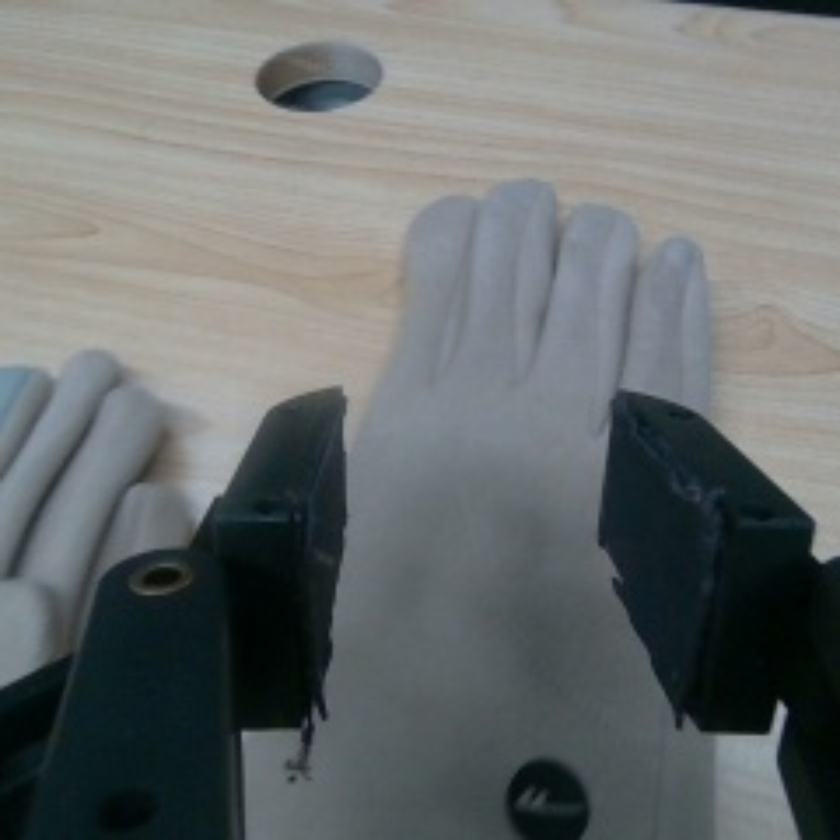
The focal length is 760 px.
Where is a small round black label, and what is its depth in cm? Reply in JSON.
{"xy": [544, 796], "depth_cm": 13.6}
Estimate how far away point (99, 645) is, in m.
0.062
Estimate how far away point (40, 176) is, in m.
0.266
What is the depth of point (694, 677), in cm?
7.8
